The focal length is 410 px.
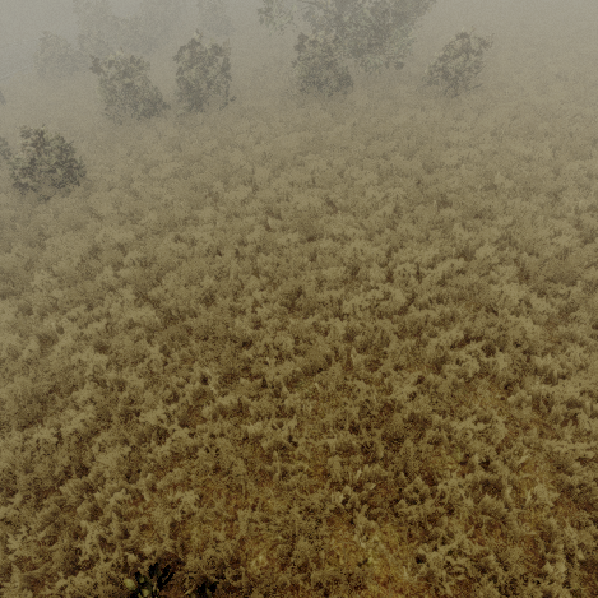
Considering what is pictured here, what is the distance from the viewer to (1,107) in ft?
77.9

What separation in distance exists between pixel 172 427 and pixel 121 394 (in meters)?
1.87

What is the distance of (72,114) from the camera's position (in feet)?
70.8

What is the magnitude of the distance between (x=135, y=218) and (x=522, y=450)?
11.8m

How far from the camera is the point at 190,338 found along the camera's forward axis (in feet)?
28.0

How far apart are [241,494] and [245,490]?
8cm

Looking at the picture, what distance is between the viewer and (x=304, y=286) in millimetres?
9404

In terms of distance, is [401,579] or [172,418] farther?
[172,418]

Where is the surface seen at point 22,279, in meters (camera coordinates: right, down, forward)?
(-6.92, -0.45, 10.52)

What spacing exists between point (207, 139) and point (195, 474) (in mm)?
13592

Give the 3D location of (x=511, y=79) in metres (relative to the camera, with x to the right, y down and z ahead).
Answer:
(9.70, -9.92, 18.61)

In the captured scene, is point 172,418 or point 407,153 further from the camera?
point 407,153

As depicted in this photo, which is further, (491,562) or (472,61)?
(472,61)

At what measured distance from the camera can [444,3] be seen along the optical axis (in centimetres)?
3411

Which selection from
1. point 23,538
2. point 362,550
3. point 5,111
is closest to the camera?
point 362,550

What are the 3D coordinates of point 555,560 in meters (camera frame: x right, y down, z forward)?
(3.21, 3.28, 4.86)

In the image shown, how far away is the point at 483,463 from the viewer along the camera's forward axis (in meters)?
5.98

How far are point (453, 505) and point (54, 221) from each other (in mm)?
13187

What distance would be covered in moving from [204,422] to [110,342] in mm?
2856

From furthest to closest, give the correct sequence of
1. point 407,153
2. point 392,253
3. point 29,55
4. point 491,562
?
point 29,55, point 407,153, point 392,253, point 491,562

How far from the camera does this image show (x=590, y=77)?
56.2 ft

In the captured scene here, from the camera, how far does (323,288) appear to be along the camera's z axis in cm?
926
